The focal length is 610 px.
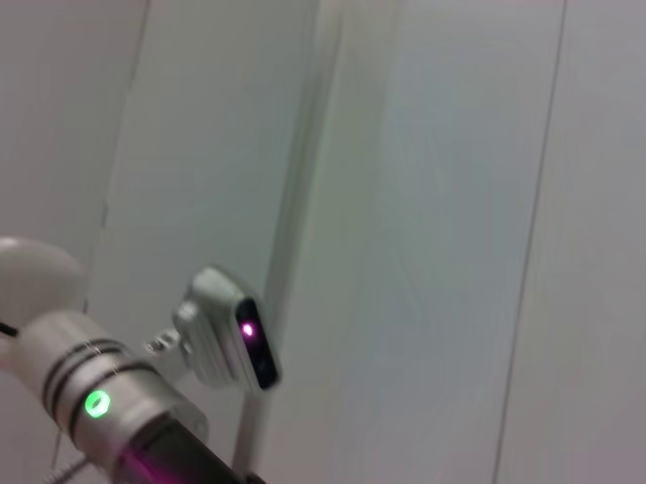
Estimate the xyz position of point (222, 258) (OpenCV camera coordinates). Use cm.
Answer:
(-24.1, 3.2, 137.3)

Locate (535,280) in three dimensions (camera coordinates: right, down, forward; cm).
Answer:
(18.9, 3.4, 56.5)

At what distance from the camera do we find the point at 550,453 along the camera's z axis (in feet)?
1.677

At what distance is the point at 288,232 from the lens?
1360mm

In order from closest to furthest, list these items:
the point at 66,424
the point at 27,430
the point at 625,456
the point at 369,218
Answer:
the point at 66,424 < the point at 625,456 < the point at 369,218 < the point at 27,430

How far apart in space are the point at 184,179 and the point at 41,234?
322 millimetres

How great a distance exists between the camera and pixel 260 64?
139.4 cm

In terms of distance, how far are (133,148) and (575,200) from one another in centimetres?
106.2

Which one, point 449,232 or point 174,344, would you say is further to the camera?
point 449,232

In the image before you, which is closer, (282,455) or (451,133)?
(451,133)

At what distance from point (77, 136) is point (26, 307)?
1.031 meters

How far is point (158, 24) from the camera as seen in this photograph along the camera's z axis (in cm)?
137.6

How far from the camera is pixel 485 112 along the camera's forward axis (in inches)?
27.29

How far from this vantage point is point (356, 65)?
1110 mm

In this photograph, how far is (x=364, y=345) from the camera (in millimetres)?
863

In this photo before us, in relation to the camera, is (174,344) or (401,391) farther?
(401,391)

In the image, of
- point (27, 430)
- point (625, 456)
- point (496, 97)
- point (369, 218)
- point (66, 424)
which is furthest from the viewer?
point (27, 430)

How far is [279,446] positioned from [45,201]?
2.393ft

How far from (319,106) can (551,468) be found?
0.930 metres

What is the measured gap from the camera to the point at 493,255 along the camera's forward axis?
0.629 m

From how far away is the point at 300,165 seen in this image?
1350 mm

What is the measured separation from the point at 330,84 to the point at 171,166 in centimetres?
40.7

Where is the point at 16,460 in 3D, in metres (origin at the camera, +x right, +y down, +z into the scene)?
(-0.685, 0.474, 1.349)
